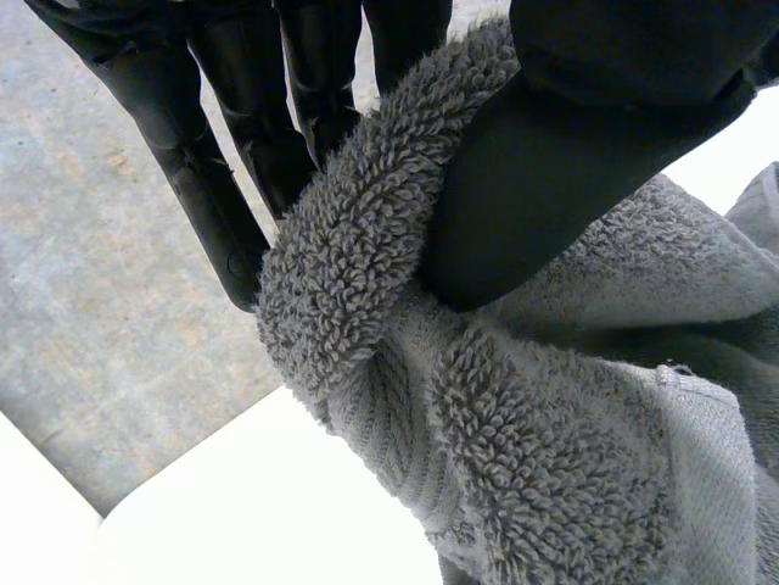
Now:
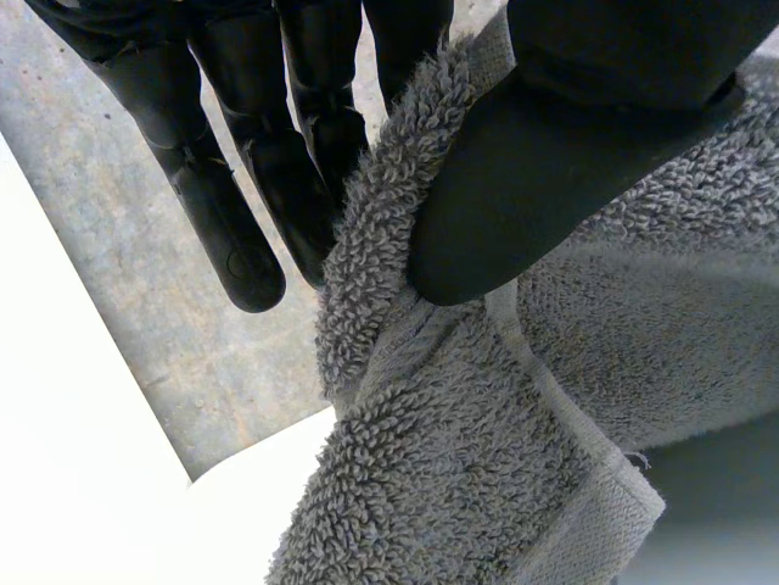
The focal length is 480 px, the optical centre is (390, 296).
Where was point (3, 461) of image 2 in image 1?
out of view
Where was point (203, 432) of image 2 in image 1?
[107, 472]
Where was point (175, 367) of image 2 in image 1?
[68, 420]
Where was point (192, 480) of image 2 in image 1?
[103, 516]
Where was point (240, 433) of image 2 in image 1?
[143, 466]
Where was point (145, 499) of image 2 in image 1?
[59, 548]
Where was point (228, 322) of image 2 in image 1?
[114, 371]
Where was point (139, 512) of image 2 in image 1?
[55, 561]
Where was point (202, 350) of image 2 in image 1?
[93, 400]
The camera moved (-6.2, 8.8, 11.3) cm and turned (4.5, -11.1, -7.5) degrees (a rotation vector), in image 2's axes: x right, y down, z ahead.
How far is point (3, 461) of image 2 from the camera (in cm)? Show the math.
Match in image 1: out of view, so can't triangulate
Estimated depth ≈ 37.6 cm
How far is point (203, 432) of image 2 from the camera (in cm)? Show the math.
Match in image 1: (107, 472)
Lens distortion: small
Without the rotation = (107, 472) rotated by (-4.5, 11.1, 7.5) degrees = (194, 467)
Shift in y = 467 - 432 = 35 px
Pixels from centre = 467 - 296 = 171 px
Depth = (focal length · move down - pixels from centre · move ahead) / shift = (480 · 8.8 - 171 · 11.3) / 35 = (4224 - 1932.3) / 35 = 2291.7 / 35 = 65.5 cm
